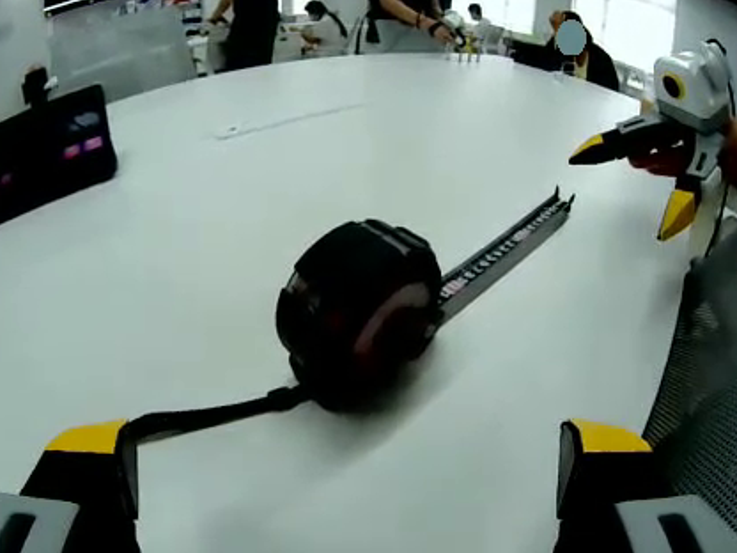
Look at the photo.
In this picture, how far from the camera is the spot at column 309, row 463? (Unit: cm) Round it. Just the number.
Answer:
17
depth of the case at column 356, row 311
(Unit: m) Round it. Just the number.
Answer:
0.15
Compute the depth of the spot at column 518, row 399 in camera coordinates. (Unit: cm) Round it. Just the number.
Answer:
20
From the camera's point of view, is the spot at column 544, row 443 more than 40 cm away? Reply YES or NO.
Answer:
NO
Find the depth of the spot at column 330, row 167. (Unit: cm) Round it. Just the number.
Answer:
43
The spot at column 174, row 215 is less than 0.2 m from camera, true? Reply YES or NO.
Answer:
NO
